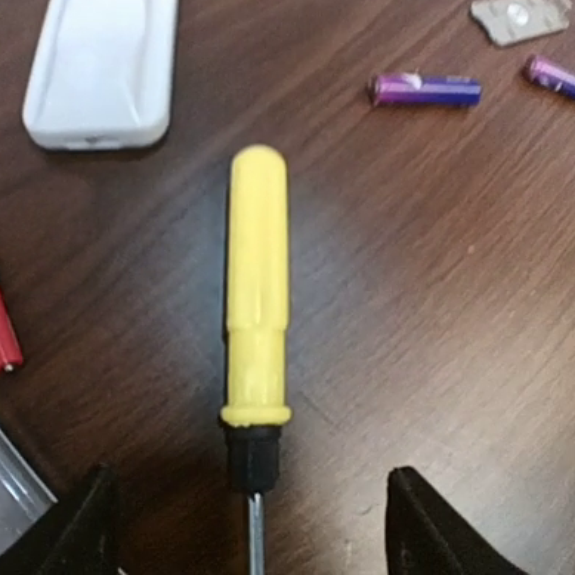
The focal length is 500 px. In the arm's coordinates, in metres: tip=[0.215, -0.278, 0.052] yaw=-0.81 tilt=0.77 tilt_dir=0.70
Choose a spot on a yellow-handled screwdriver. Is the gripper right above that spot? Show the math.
Yellow-handled screwdriver: at (256, 411)
Where the gripper would land: (246, 474)
Offset right in the image: about 0.002 m
Offset up in the image: about 0.018 m
Image right, in the arm's axes = (cos(yaw), sin(yaw)) = (cos(-0.81), sin(-0.81)) = (0.689, -0.724)
Image up, in the arm's axes = (-sin(yaw), cos(yaw)) = (0.724, 0.689)
Move = offset right * image right + offset up * image up = 0.002 * (0.689, -0.724) + 0.018 * (0.724, 0.689) = (0.014, 0.011) m
New position = tip + move = (0.215, -0.278) + (0.014, 0.011) = (0.229, -0.267) m
Distance to move = sqrt(0.014^2 + 0.011^2) = 0.018 m
Lined up (within 0.02 m)? 0.018 < 0.02, so yes
